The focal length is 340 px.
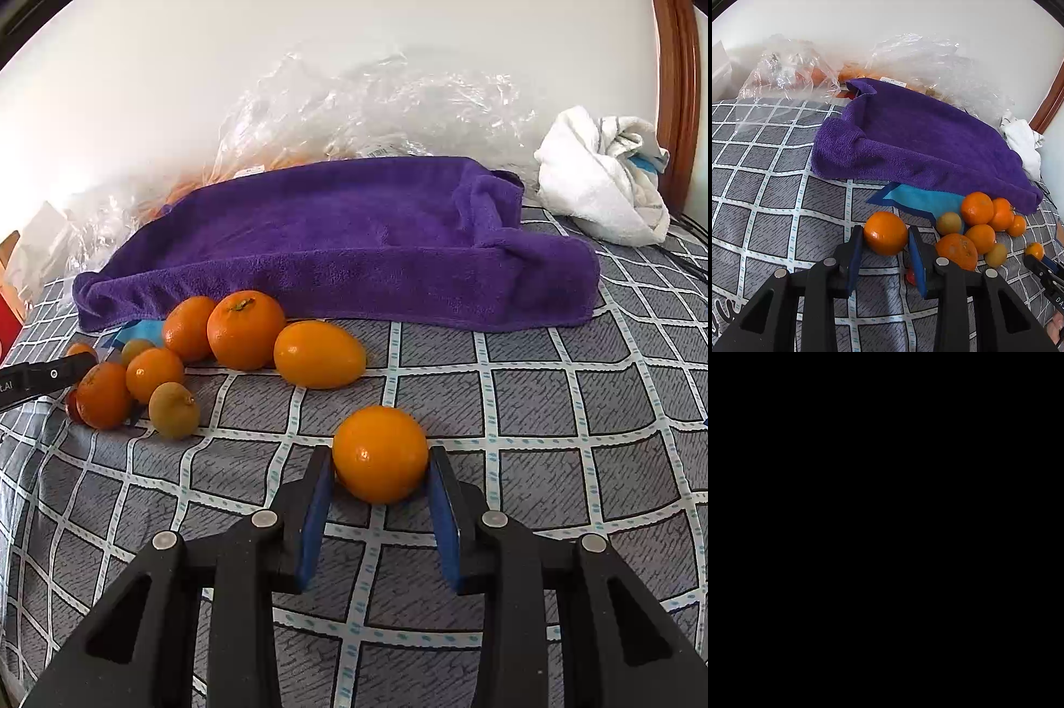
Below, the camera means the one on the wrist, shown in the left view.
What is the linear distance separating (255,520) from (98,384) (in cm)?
14.3

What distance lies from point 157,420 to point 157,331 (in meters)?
0.103

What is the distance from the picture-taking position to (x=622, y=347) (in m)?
0.130

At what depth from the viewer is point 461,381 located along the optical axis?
0.143m

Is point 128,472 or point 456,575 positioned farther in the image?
point 128,472

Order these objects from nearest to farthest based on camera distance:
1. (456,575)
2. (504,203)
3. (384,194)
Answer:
(456,575), (504,203), (384,194)

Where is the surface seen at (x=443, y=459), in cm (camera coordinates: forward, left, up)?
(10.1, -2.9, -3.4)

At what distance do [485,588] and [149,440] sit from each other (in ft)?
0.520

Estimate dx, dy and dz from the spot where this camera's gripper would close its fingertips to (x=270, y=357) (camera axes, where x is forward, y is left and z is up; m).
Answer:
(0.038, 0.053, 0.041)

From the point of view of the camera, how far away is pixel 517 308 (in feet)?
0.510

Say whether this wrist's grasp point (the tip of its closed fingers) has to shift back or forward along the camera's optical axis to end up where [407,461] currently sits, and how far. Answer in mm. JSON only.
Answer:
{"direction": "back", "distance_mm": 25}

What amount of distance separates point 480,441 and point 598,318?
4.17 inches

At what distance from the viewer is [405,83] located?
32.0 cm

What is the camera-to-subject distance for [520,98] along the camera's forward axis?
281 mm

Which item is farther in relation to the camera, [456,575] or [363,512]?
[363,512]

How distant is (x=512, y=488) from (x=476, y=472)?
15 mm

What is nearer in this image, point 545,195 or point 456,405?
point 456,405

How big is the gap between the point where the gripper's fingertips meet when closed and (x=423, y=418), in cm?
2.5

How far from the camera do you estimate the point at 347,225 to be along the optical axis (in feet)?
0.853

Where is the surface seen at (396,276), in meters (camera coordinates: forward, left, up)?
(0.165, -0.021, 0.039)

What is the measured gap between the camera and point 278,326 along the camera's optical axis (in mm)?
163

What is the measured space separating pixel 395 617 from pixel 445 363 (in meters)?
0.111

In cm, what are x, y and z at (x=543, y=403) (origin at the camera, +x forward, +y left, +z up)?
(12.7, -8.1, -2.0)

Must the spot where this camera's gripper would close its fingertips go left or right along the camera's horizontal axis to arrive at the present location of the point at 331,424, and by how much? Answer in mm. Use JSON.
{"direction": "left", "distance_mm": 21}

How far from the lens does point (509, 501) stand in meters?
0.104

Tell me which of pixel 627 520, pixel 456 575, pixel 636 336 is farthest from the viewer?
pixel 636 336

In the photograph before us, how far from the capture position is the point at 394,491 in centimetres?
10.2
